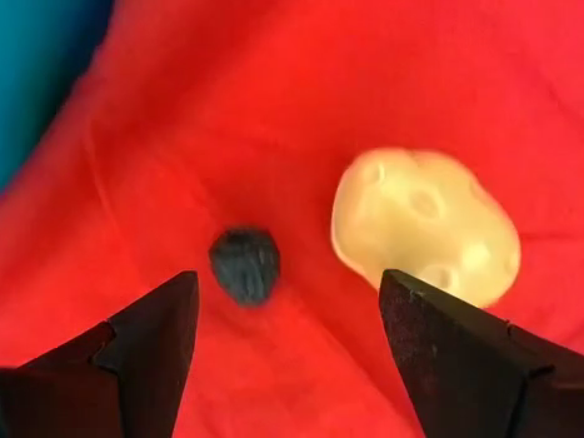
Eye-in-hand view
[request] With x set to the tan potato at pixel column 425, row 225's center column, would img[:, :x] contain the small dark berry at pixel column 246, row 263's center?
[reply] Yes
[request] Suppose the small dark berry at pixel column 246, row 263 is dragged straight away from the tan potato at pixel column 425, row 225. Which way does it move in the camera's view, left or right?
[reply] Left
